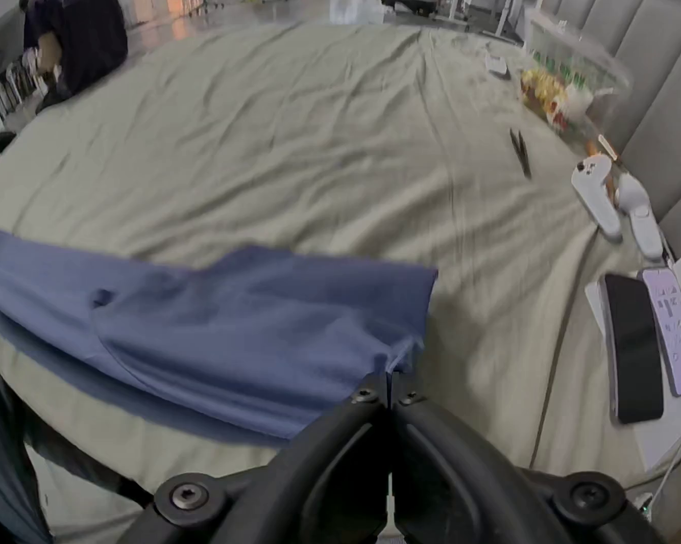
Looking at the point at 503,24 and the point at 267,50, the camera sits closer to the point at 267,50.
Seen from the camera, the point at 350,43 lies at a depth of 20 in.
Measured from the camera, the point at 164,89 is 17 in away.
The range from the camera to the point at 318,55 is 18 in.
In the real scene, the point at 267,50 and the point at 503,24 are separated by 128 in, point to point.
